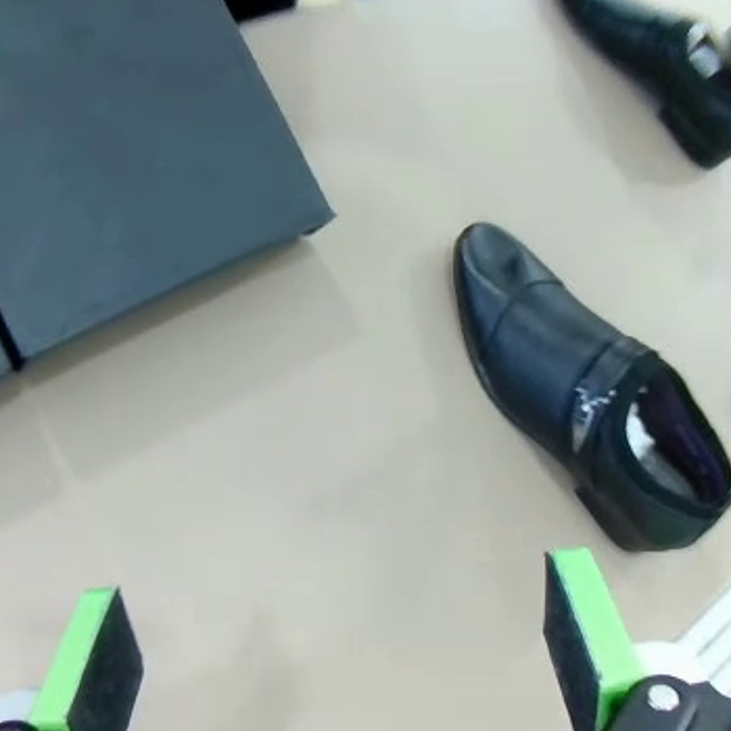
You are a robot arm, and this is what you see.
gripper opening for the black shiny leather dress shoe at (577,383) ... 0.10 meters
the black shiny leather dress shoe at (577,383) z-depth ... 0.47 meters
